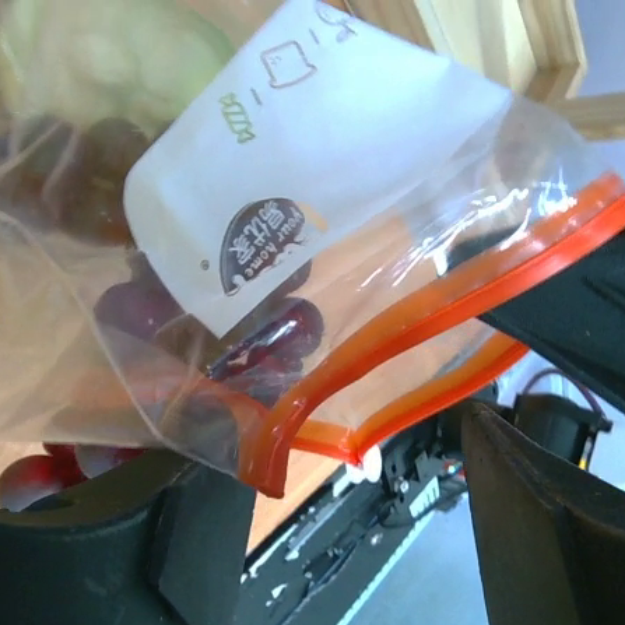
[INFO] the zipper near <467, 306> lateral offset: Right 20 mm.
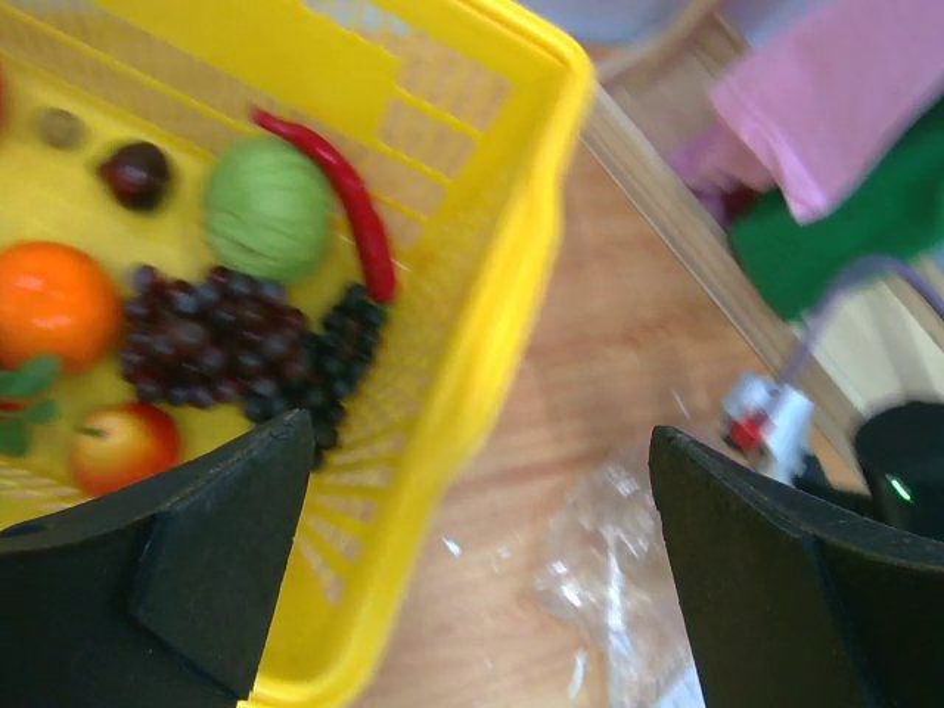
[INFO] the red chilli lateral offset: Left 98 mm.
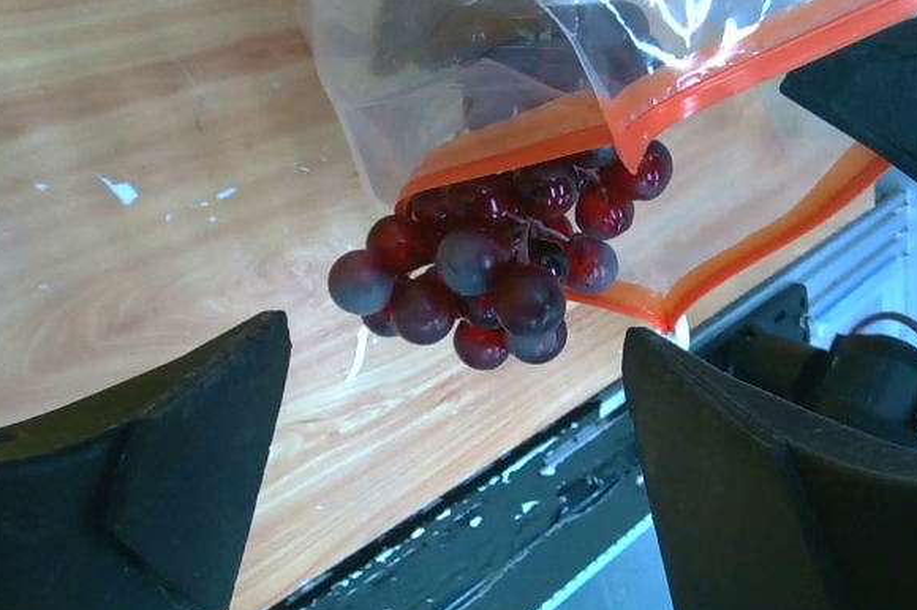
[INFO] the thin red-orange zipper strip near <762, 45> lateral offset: Right 54 mm.
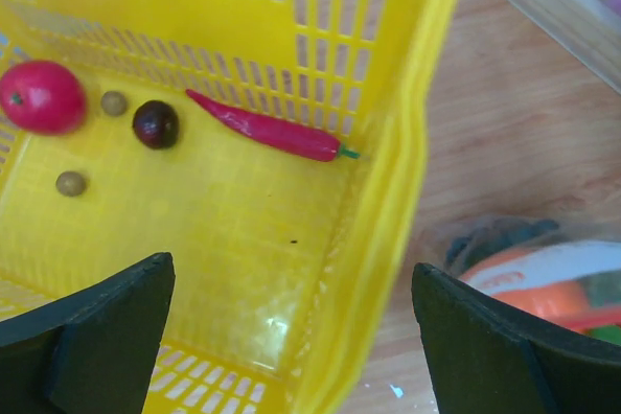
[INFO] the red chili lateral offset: Left 32 mm.
